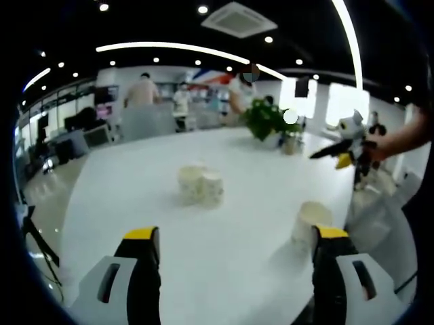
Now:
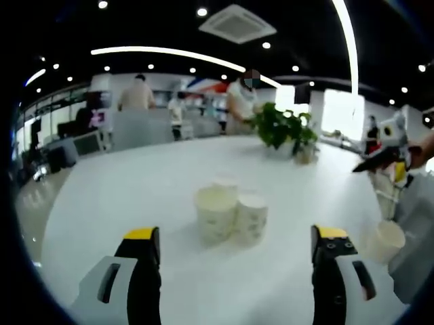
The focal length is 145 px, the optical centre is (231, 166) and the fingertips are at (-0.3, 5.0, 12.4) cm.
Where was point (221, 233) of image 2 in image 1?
[192, 197]
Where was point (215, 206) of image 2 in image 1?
[188, 178]
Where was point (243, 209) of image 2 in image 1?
[204, 180]
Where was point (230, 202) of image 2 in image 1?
[198, 176]
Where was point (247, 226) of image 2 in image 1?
[208, 192]
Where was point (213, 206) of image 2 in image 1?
[187, 177]
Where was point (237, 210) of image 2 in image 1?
[201, 180]
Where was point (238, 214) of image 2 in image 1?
[202, 183]
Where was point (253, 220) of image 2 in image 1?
[211, 188]
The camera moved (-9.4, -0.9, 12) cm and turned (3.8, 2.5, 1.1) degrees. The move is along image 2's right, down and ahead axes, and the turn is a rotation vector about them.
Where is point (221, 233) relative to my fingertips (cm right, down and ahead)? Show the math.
Same point in image 1: (192, 197)
Lens distortion: small
With the camera's turn undone = (192, 197) rotated by (-3.8, -2.5, -1.1) degrees = (185, 209)
Parallax in x = 185 - 221 = -36 px
Pixels from centre = 185 - 231 = -46 px
Depth = (focal length * move right - pixels from centre * move ahead) / parallax = (145 * (-9.4) - (-46) * 12) / (-36) = (-1363 - (-552)) / (-36) = -811 / (-36) = 22.5 cm
Right of the camera: about -1.7 cm
Down from the camera: about 11.5 cm
From the fingertips = (right, down, depth) - fingertips = (-1.7, 11.5, 22.5) - (-0.3, 5.0, 12.4) = (-1.4, 6.5, 10.1) cm
Would closing now pinch that exact spot? no
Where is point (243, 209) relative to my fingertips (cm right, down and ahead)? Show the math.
Same point in image 1: (204, 180)
Lens distortion: small
With the camera's turn undone = (204, 180) rotated by (-3.8, -2.5, -1.1) degrees = (197, 191)
Parallax in x = 197 - 243 = -46 px
Pixels from centre = 197 - 231 = -34 px
Depth = (focal length * move right - pixels from centre * move ahead) / parallax = (145 * (-9.4) - (-34) * 12) / (-46) = (-1363 - (-408)) / (-46) = -955 / (-46) = 20.8 cm
Right of the camera: about 1.7 cm
Down from the camera: about 6.4 cm
From the fingertips = (right, down, depth) - fingertips = (1.7, 6.4, 20.8) - (-0.3, 5.0, 12.4) = (2.0, 1.4, 8.4) cm
Would closing now pinch that exact spot? no
